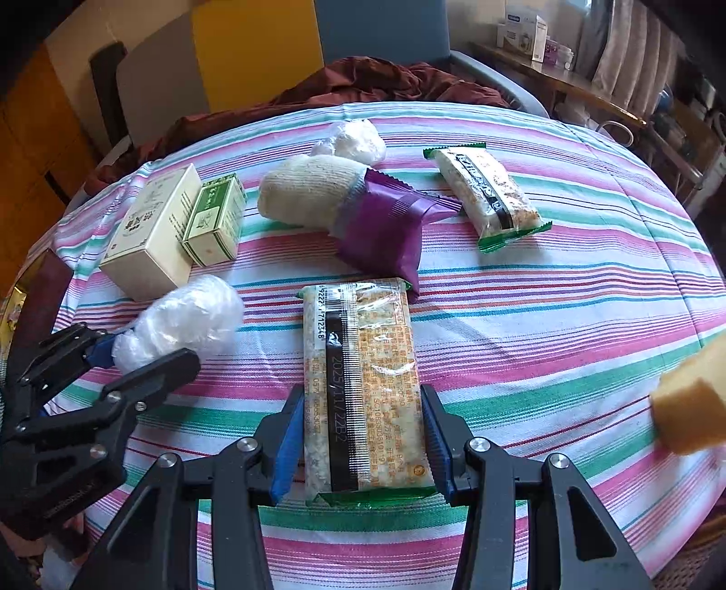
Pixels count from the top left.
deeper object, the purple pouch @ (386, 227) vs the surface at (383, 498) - the purple pouch @ (386, 227)
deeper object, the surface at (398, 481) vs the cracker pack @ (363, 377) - the cracker pack @ (363, 377)
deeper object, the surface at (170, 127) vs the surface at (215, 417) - the surface at (170, 127)
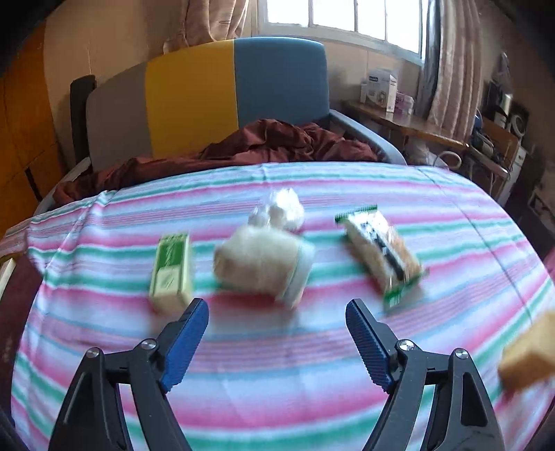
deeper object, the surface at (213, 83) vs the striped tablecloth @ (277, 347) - the surface at (213, 83)
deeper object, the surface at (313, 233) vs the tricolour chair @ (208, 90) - the tricolour chair @ (208, 90)
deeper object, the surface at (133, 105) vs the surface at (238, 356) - the surface at (133, 105)
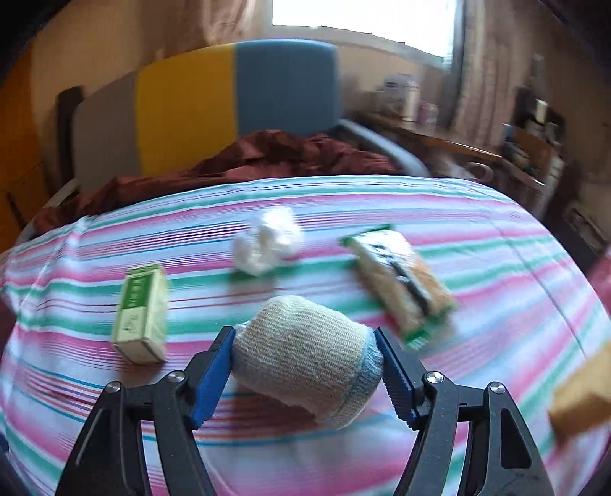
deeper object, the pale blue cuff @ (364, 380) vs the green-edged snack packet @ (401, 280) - the green-edged snack packet
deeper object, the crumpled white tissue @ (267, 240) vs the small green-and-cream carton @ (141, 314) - the crumpled white tissue
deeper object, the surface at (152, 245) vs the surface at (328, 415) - the surface at (152, 245)
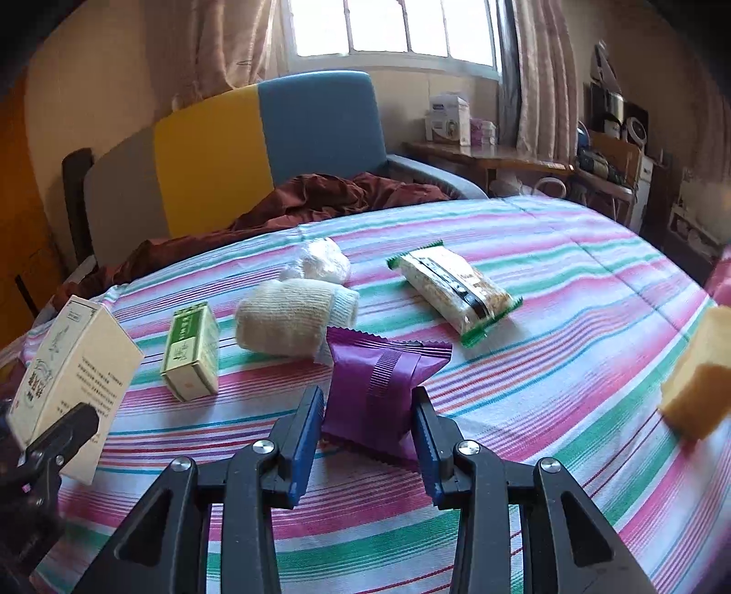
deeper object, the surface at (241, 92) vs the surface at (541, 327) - the surface at (241, 92)
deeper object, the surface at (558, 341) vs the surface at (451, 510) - the surface at (558, 341)
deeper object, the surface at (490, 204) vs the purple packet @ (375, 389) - the surface at (490, 204)
